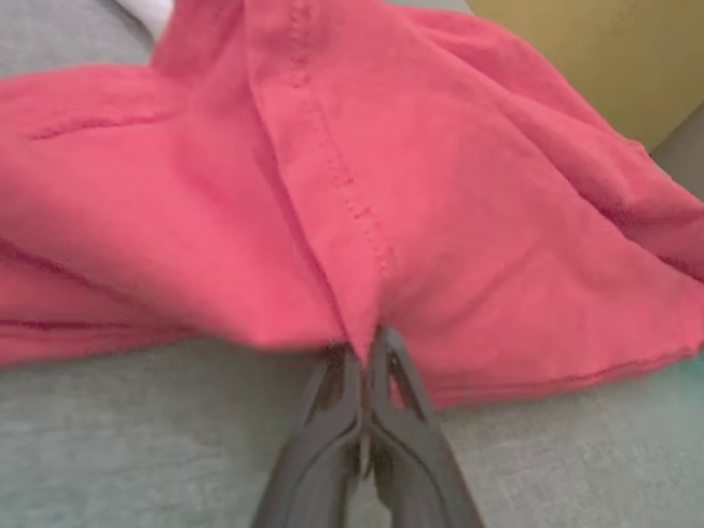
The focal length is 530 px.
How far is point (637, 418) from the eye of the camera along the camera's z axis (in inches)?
7.27

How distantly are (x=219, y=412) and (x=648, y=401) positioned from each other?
0.169m

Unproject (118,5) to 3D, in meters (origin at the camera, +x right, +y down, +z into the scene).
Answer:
(-0.078, -0.086, 0.181)

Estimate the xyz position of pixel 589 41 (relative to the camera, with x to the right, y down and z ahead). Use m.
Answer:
(0.263, -0.247, 0.594)

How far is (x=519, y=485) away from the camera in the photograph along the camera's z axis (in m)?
0.136

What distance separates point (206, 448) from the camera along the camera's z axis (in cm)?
9.8

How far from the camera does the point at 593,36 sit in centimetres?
59.1

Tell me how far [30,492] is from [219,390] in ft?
0.120

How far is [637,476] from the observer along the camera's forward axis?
16.4 cm

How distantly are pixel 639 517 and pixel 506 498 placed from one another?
54mm

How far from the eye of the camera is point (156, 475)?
91 millimetres

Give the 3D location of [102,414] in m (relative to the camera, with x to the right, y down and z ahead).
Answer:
(-0.044, 0.027, 0.092)

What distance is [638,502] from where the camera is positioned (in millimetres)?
156

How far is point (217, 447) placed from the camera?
10.0 cm

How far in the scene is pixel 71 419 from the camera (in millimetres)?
89

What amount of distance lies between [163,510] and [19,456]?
24 millimetres

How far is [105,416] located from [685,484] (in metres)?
0.187
